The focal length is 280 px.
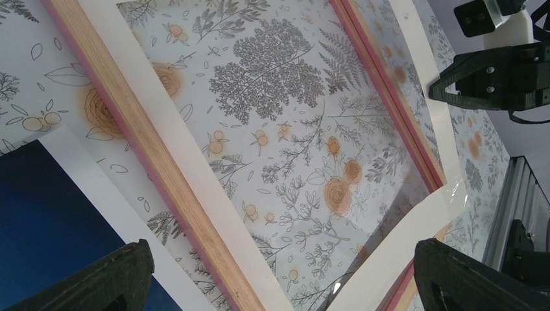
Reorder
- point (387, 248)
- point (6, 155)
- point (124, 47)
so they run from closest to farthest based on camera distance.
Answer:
point (6, 155)
point (124, 47)
point (387, 248)

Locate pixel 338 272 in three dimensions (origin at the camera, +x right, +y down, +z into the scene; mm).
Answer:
(62, 116, 276)

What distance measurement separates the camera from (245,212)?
23.6 centimetres

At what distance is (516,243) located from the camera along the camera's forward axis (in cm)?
50.1

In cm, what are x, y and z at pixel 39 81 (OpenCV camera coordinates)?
(-15.2, -4.7, 17.8)

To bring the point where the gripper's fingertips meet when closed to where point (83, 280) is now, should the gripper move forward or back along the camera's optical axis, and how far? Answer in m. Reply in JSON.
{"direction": "back", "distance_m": 0.030}

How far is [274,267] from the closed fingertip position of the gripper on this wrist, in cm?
15.6

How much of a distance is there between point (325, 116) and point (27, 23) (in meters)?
0.261

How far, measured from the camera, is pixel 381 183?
0.347 m

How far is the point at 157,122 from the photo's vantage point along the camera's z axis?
212 millimetres

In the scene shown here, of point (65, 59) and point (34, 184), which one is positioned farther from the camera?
point (65, 59)

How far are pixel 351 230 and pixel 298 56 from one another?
0.202m

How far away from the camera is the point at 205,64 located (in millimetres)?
249

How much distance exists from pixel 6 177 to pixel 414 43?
0.357 meters

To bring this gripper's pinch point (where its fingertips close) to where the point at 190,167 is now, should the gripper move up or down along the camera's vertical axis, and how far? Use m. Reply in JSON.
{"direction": "up", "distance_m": 0.024}

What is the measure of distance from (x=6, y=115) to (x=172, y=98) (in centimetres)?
10.0

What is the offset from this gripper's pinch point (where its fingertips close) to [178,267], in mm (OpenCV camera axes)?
(-71, 45, 102)

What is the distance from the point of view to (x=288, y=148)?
0.278 metres

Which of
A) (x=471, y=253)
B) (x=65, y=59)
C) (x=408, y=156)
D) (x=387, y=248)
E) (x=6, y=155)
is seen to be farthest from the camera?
(x=471, y=253)

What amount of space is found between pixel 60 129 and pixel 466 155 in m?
0.579

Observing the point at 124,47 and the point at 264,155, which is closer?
the point at 124,47

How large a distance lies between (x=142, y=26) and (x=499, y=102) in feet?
1.206

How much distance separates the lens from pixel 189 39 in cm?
24.6

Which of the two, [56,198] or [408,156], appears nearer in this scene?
[56,198]

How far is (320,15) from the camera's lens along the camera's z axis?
36.0cm

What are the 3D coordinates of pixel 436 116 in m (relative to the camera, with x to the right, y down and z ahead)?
(0.192, -0.045, 0.334)

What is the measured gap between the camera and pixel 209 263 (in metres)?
0.194
